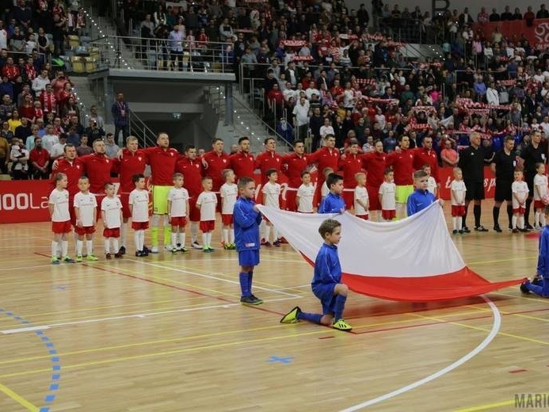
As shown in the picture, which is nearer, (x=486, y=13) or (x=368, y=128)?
(x=368, y=128)

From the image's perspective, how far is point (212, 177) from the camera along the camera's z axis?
59.8 ft

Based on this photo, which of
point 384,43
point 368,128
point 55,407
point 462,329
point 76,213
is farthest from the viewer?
point 384,43

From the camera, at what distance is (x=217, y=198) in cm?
1811

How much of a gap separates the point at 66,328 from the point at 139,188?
6.87 meters

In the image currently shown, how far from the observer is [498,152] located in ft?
65.2

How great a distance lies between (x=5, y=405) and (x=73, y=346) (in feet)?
7.16

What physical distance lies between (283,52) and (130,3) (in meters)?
5.91

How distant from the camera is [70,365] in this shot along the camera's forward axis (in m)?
8.26

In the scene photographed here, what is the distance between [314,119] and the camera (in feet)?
95.2

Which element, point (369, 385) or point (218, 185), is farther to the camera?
point (218, 185)

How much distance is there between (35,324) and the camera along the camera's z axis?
10383mm

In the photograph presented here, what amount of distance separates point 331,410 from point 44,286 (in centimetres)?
796

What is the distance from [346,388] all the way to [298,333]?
2.31 m

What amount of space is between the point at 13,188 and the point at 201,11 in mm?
11437

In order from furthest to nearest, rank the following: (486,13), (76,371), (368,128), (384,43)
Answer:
1. (486,13)
2. (384,43)
3. (368,128)
4. (76,371)

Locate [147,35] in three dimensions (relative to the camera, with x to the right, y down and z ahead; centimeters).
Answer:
(-448, -604, 3044)

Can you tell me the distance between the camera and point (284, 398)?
6984mm

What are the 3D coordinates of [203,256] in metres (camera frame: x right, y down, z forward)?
(-1.38, 0.98, 16.80)

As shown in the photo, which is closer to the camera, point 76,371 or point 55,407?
point 55,407

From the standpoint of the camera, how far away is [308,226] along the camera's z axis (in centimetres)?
1104

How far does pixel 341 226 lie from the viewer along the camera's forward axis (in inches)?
434

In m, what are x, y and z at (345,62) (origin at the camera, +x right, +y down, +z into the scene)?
(2.82, -5.65, 33.93)
